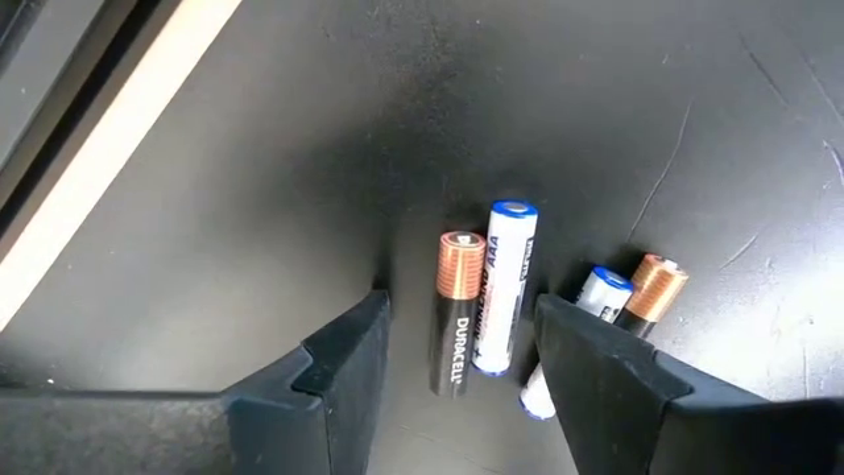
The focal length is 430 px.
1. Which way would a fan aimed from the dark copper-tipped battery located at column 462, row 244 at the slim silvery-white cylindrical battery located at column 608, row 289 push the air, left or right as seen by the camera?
Right
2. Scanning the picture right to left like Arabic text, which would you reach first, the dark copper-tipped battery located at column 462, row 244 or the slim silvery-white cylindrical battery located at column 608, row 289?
The slim silvery-white cylindrical battery
